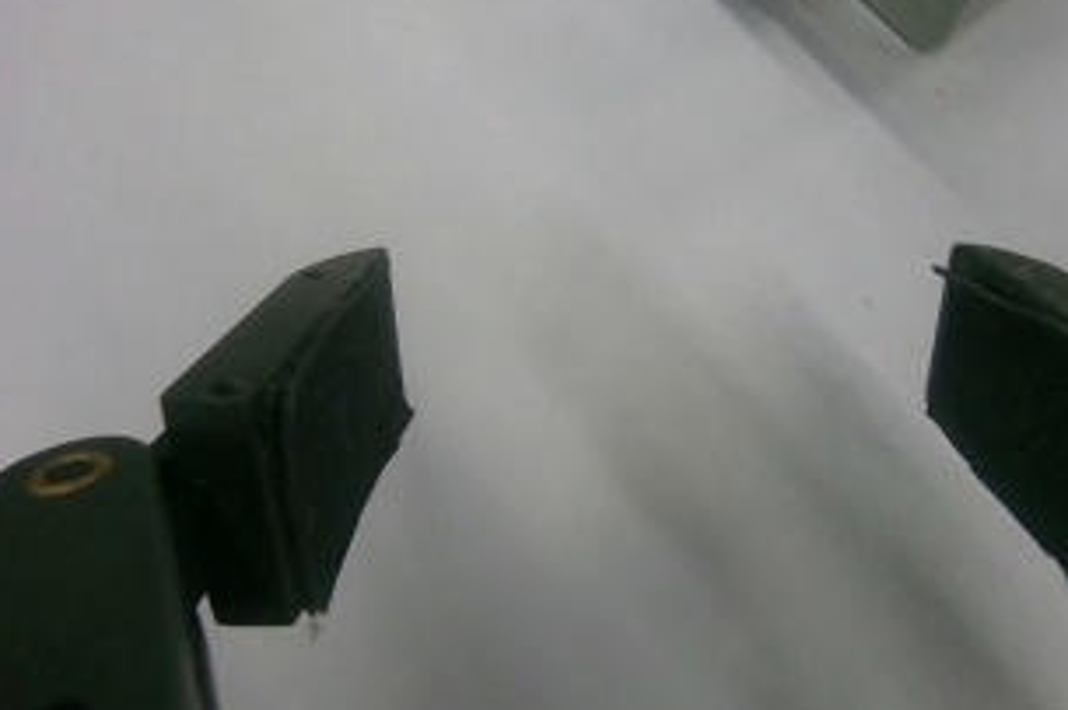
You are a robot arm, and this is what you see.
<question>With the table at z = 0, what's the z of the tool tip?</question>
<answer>2.0 cm</answer>
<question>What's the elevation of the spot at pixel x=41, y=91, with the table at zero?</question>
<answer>0.0 cm</answer>
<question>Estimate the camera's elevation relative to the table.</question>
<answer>13.1 cm</answer>
